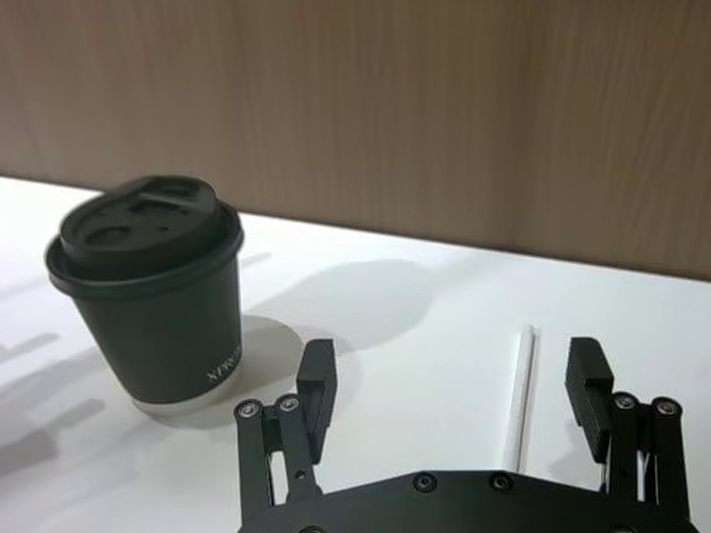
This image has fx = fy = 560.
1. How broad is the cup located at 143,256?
3.3 inches.
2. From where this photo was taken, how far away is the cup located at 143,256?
9.6 inches.
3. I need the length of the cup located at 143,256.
4.6 inches.
